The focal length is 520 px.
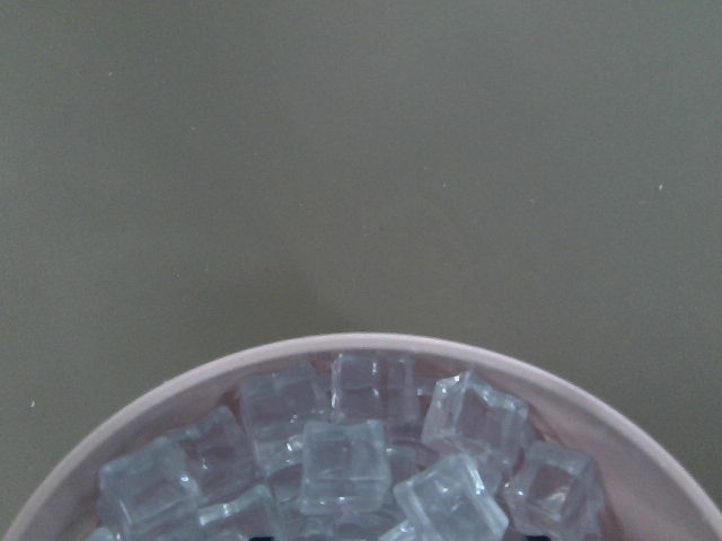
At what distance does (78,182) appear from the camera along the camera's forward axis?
0.222 m

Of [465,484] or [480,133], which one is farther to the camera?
[480,133]

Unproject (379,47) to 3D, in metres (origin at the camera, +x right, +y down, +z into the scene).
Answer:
(0.007, -0.094, 0.218)

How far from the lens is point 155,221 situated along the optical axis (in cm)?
22.1

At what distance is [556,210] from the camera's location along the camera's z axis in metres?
0.215

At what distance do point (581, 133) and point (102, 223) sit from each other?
0.666 ft

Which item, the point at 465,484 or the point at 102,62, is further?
the point at 102,62

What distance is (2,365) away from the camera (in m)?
0.223

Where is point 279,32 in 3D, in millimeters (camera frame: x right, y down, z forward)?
(-34, -101, 219)

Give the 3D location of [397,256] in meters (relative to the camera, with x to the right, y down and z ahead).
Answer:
(0.015, -0.007, 0.217)

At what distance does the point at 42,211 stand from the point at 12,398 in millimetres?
81

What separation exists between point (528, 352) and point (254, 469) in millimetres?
119

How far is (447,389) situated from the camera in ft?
0.513

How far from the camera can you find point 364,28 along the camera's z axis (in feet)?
0.716

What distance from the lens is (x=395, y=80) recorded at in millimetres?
218

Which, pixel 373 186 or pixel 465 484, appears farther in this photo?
pixel 373 186

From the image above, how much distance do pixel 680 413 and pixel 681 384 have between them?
0.011 metres

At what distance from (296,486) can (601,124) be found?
18.1 cm

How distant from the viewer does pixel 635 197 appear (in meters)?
0.214

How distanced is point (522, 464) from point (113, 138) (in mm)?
202

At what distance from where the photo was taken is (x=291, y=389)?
0.503 ft
